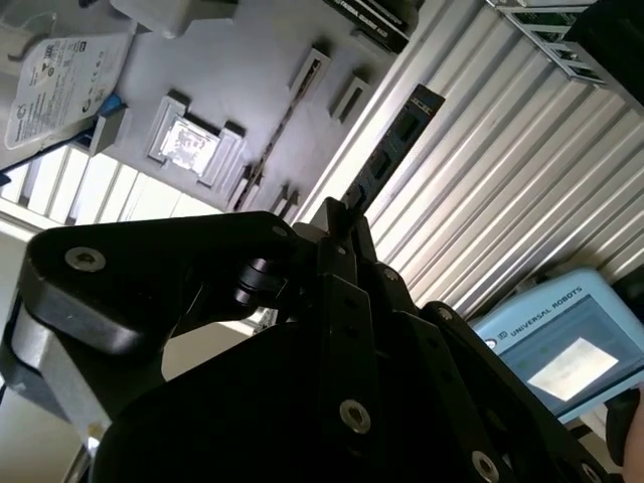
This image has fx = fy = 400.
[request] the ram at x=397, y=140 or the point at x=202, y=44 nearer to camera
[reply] The ram at x=397, y=140
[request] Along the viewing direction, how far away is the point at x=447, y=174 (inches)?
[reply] ~13.8 inches
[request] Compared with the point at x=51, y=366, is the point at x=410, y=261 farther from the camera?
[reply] Yes
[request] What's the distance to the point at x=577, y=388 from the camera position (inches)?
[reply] ~17.9 inches
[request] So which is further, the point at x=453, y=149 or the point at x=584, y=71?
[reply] The point at x=453, y=149
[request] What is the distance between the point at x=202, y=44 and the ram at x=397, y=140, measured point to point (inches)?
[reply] ~8.5 inches
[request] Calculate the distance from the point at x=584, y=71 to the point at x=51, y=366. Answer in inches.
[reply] ~13.9 inches
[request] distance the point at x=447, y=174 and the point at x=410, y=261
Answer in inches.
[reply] ~3.7 inches
